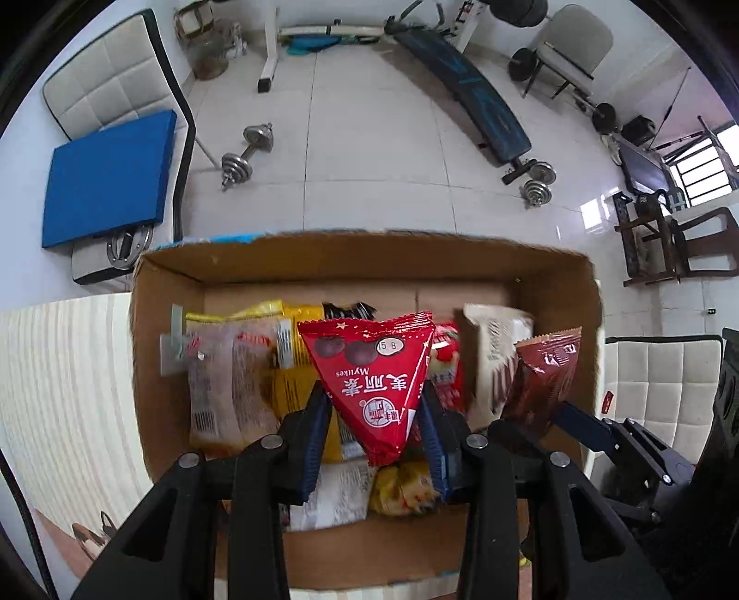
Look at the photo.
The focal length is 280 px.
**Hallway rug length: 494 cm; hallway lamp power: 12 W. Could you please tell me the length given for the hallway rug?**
494 cm

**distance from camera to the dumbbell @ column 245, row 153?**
91.9 cm

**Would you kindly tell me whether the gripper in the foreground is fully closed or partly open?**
Partly open, holding something

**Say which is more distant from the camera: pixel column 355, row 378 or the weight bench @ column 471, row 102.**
the weight bench @ column 471, row 102

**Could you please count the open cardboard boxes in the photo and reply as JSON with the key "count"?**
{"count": 1}

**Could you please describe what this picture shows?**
A black gripper holds a red triangular snack packet above an open cardboard box of assorted packets, in a tiled room with chairs and exercise equipment.

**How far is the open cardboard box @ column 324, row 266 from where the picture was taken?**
20.4 cm

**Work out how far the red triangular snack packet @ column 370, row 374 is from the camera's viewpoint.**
10.3 cm

